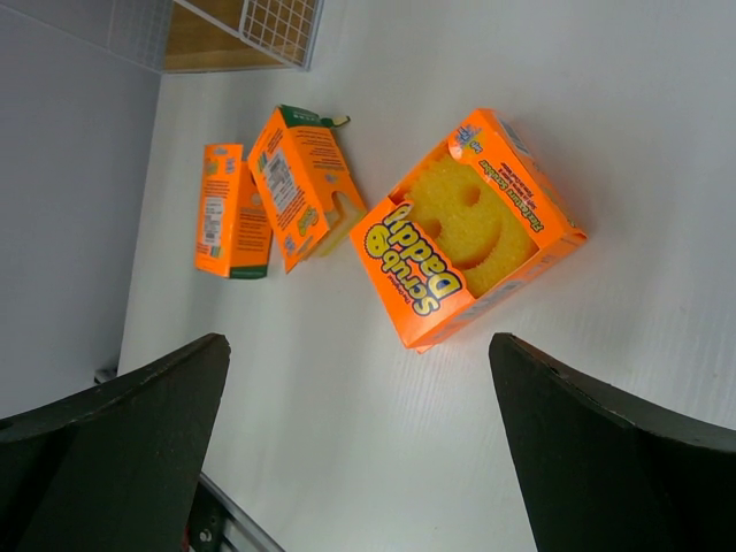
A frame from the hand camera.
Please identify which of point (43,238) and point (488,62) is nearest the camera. Point (488,62).
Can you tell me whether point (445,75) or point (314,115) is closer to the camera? Point (445,75).
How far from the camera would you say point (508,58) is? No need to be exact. 32 cm.
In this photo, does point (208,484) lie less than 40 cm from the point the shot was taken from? No.
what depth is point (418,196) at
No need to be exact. 32 cm.
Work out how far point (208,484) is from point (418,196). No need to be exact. 43 cm.
